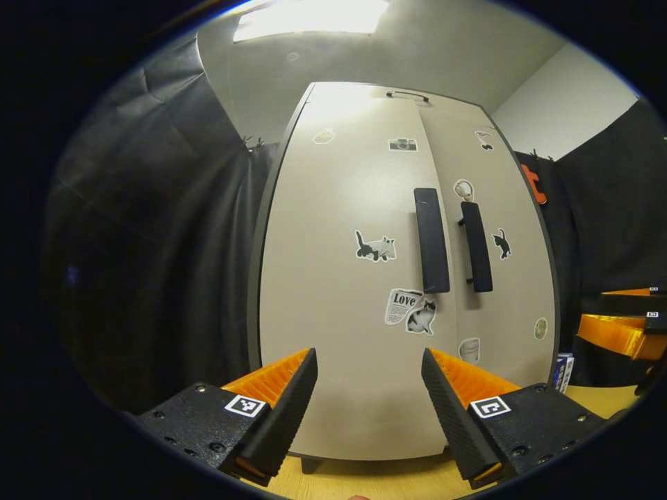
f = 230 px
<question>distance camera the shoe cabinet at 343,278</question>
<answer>Approx. 0.283 m.</answer>
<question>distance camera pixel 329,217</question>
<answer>Approx. 0.314 m.</answer>
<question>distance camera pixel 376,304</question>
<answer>Approx. 0.265 m.</answer>
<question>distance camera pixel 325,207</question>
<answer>Approx. 0.320 m.</answer>
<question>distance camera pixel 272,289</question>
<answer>Approx. 0.293 m.</answer>
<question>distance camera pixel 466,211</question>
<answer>Approx. 0.309 m.</answer>
